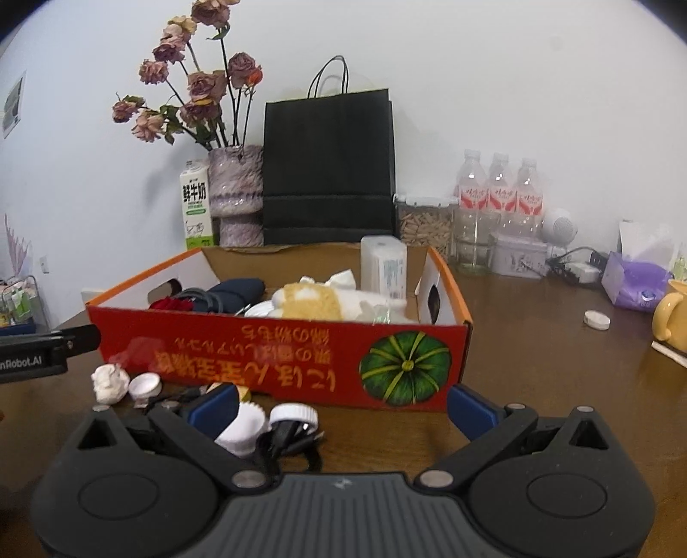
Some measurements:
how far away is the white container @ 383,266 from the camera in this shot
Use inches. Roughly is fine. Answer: About 13 in from the camera.
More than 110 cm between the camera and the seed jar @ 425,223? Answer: No.
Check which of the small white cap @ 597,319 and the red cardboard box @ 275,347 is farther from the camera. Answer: The farther one is the small white cap.
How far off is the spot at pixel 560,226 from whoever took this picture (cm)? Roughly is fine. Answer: The spot at pixel 560,226 sits about 53 cm away.
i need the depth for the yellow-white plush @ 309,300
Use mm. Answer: The camera is 264 mm from the yellow-white plush @ 309,300.
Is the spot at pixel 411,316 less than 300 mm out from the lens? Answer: No.
